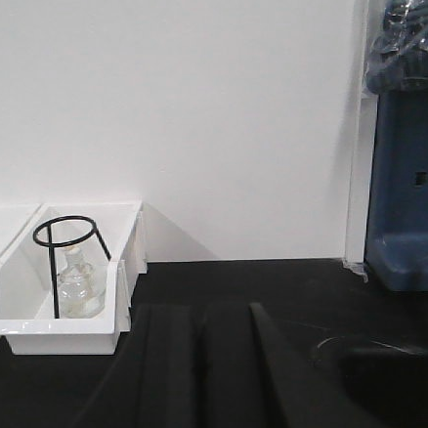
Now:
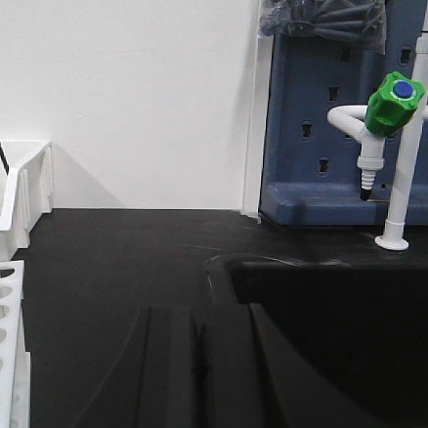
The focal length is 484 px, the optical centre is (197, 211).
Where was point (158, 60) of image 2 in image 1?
[248, 113]
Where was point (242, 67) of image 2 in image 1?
[343, 113]
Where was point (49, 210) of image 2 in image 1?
[145, 270]
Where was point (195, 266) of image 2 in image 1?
[301, 356]
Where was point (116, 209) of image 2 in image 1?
[211, 263]
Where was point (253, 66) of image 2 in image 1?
[356, 111]
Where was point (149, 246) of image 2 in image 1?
hidden
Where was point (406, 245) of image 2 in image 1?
out of view
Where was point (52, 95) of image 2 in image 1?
[140, 157]
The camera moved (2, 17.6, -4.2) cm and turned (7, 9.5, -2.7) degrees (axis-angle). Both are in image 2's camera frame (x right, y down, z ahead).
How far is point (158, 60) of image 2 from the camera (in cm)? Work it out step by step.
Same point in image 1: (248, 113)
Lens distortion: small
With the camera's turn undone = (248, 113) rotated by (-7, -9.5, 2.7) degrees = (170, 174)
Disparity in y = 174 − 60 = 114 px
Pixels from centre = 174 − 211 = -37 px
Depth = (focal length × move down − pixels from centre × move ahead) ÷ disparity = (484 × 17.6 − (-37) × (-4.2)) ÷ 114 = (8518.4 − 155.4) ÷ 114 = 8363 ÷ 114 = 73.4 cm
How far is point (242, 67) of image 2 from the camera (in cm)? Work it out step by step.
Same point in image 1: (343, 113)
Lens distortion: small
With the camera's turn undone = (343, 113) rotated by (-7, -9.5, 2.7) degrees = (260, 181)
Disparity in y = 181 − 67 = 114 px
Pixels from centre = 181 − 211 = -30 px
Depth = (focal length × move down − pixels from centre × move ahead) ÷ disparity = (484 × 17.6 − (-30) × (-4.2)) ÷ 114 = (8518.4 − 126) ÷ 114 = 8392.4 ÷ 114 = 73.6 cm
